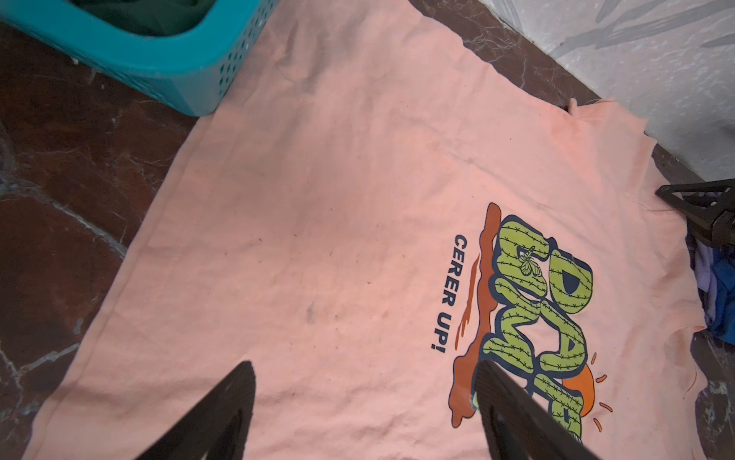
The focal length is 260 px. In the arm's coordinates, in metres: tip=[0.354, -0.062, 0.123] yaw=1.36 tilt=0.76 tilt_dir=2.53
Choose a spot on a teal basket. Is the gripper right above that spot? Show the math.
Teal basket: pixel (182, 68)
Where the gripper would land: (312, 333)
Offset right in the image ≈ -0.071 m
Offset up in the image ≈ 0.106 m
Image right, in the arm's axes = (cos(yaw), sin(yaw)) = (cos(1.36), sin(1.36)) = (0.209, 0.978)
Image up, in the arm's axes = (-sin(yaw), cos(yaw)) = (-0.978, 0.209)
Move = offset right × image right + offset up × image up = -0.071 × (0.209, 0.978) + 0.106 × (-0.978, 0.209) = (-0.119, -0.047) m
Target = tip + move = (0.354, -0.062) + (-0.119, -0.047) = (0.235, -0.109) m
Distance to move = √((-0.119)² + (-0.047)²) = 0.128 m
Lined up (within 0.02 m)? 0.128 ≥ 0.02, so no
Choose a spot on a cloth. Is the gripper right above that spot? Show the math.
Cloth: pixel (396, 224)
Where the gripper would land: (312, 333)
Offset right in the image ≈ 0.071 m
Offset up in the image ≈ 0.084 m
Image right, in the arm's axes = (cos(yaw), sin(yaw)) = (cos(1.36), sin(1.36)) = (0.209, 0.978)
Image up, in the arm's axes = (-sin(yaw), cos(yaw)) = (-0.978, 0.209)
Move = offset right × image right + offset up × image up = 0.071 × (0.209, 0.978) + 0.084 × (-0.978, 0.209) = (-0.067, 0.087) m
Target = tip + move = (0.354, -0.062) + (-0.067, 0.087) = (0.287, 0.025) m
Distance to move = √((-0.067)² + 0.087²) = 0.110 m
Lined up (within 0.02 m)? 0.110 ≥ 0.02, so no
